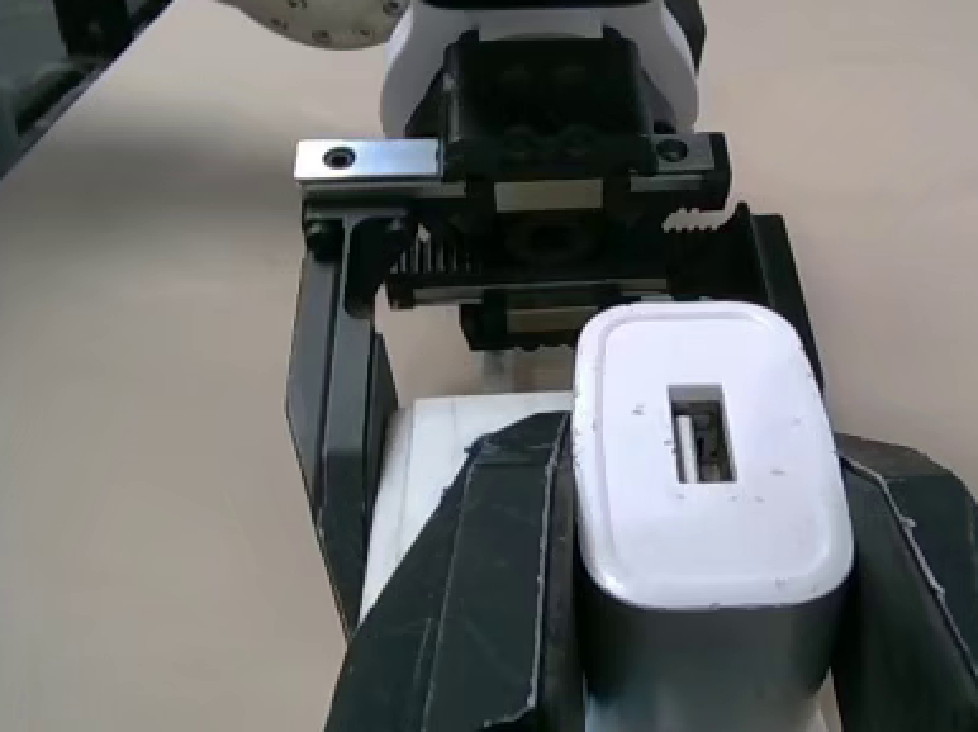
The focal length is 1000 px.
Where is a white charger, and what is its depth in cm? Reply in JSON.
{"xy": [708, 467], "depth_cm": 8.7}
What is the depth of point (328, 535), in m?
0.131
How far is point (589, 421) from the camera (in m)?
0.087
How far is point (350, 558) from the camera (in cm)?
13.0
